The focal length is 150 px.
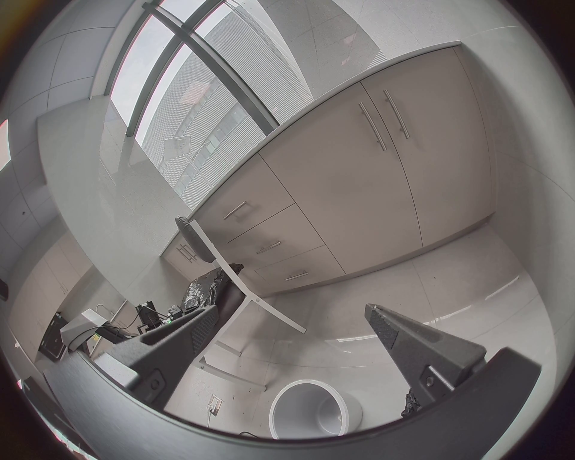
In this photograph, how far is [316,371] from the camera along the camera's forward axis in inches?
20.53

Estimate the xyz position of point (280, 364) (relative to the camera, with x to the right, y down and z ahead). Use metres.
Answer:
(-0.036, 0.686, 0.638)

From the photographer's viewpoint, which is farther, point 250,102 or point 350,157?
point 250,102

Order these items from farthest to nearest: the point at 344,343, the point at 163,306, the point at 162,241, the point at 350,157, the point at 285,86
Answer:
the point at 162,241 → the point at 163,306 → the point at 285,86 → the point at 344,343 → the point at 350,157

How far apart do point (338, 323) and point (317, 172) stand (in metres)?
0.674

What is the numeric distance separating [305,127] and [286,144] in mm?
78

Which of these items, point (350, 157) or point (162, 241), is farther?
point (162, 241)

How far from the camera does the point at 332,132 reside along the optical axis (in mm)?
399

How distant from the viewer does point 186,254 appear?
941 mm

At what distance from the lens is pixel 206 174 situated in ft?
3.722

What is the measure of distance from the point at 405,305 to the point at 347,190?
53.5 centimetres

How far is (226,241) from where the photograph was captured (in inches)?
30.25

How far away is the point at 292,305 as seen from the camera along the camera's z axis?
925 mm

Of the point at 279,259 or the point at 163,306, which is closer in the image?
the point at 279,259

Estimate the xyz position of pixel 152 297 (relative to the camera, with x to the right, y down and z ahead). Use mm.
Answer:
(-1042, 524, 896)

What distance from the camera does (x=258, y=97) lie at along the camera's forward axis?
2.447 ft

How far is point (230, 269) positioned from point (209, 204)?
0.311m

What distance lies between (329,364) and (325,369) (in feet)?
0.089

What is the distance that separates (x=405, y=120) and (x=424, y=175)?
0.187 meters

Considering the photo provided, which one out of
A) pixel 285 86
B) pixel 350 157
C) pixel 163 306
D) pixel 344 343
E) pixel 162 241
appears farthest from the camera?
pixel 162 241

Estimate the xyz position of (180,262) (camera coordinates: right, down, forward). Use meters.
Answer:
(-0.828, 0.251, 1.039)

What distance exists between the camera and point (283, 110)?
2.534ft

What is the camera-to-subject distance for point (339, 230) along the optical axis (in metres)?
0.587
